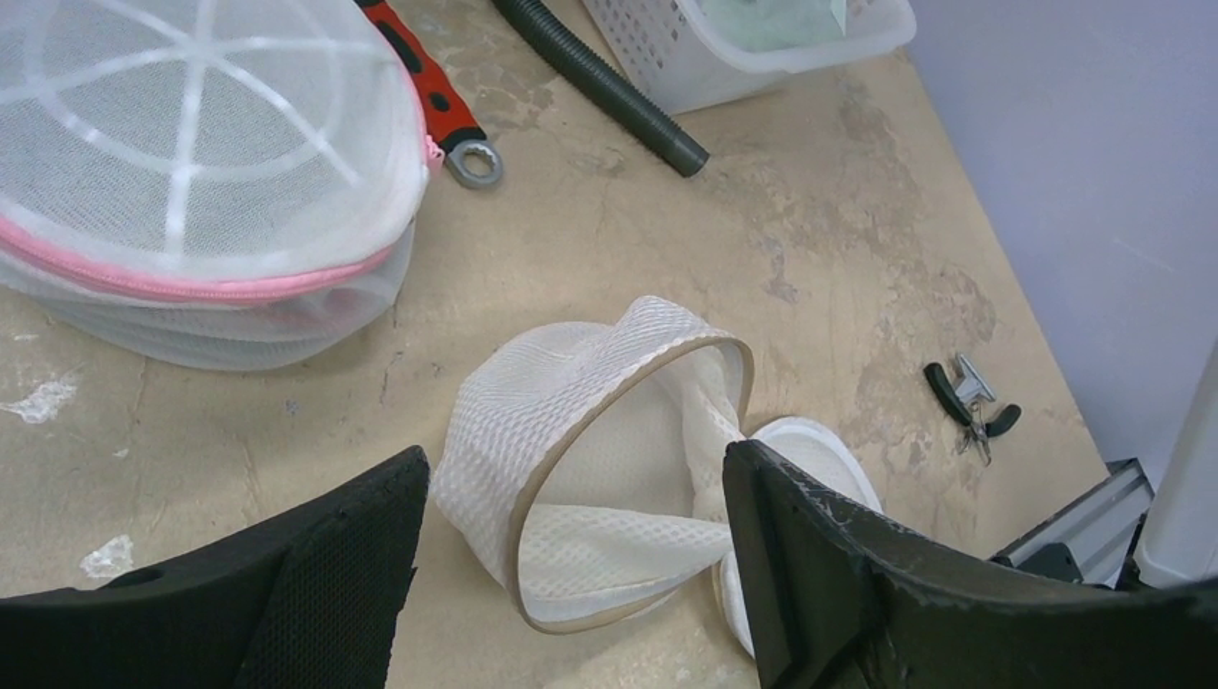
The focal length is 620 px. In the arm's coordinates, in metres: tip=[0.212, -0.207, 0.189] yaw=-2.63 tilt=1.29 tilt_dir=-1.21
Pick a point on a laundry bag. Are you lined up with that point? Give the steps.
Laundry bag: pixel (217, 151)
Spot straight below the gripper: (503, 498)
Gap right in the picture ≈ -0.103 m
Gap up in the picture ≈ 0.099 m
Picture right, in the arm's axes = (cos(yaw), sin(yaw)) = (cos(-2.63), sin(-2.63)) = (-0.872, -0.490)
Picture up, in the arm's axes = (-sin(yaw), cos(yaw)) = (0.490, -0.872)
Move = gap right × picture right + gap up × picture up = -0.103 × (-0.872, -0.490) + 0.099 × (0.490, -0.872) = (0.138, -0.036) m
Goal = tip + move = (0.212, -0.207) + (0.138, -0.036) = (0.350, -0.243) m
Length of the move = √(0.138² + (-0.036)²) = 0.143 m
Lined up (within 0.02 m)? 0.143 ≥ 0.02, so no
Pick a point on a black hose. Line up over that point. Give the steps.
Black hose: pixel (593, 78)
Spot straight below the gripper: (503, 498)
Gap right in the picture ≈ 0.069 m
Gap up in the picture ≈ 0.307 m
Picture right, in the arm's axes = (cos(yaw), sin(yaw)) = (cos(-2.63), sin(-2.63)) = (-0.872, -0.490)
Picture up, in the arm's axes = (-sin(yaw), cos(yaw)) = (0.490, -0.872)
Move = gap right × picture right + gap up × picture up = 0.069 × (-0.872, -0.490) + 0.307 × (0.490, -0.872) = (0.090, -0.302) m
Goal = tip + move = (0.212, -0.207) + (0.090, -0.302) = (0.302, -0.509) m
Length of the move = √(0.090² + (-0.302)²) = 0.315 m
Lined up already (within 0.02 m)? 0.315 ≥ 0.02, so no
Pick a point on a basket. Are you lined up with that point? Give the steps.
Basket: pixel (687, 68)
Spot straight below the gripper: (503, 498)
Gap right in the picture ≈ 0.113 m
Gap up in the picture ≈ 0.291 m
Picture right, in the arm's axes = (cos(yaw), sin(yaw)) = (cos(-2.63), sin(-2.63)) = (-0.872, -0.490)
Picture up, in the arm's axes = (-sin(yaw), cos(yaw)) = (0.490, -0.872)
Move = gap right × picture right + gap up × picture up = 0.113 × (-0.872, -0.490) + 0.291 × (0.490, -0.872) = (0.044, -0.309) m
Goal = tip + move = (0.212, -0.207) + (0.044, -0.309) = (0.256, -0.516) m
Length of the move = √(0.044² + (-0.309)²) = 0.312 m
Lined up (within 0.02 m)? 0.312 ≥ 0.02, so no
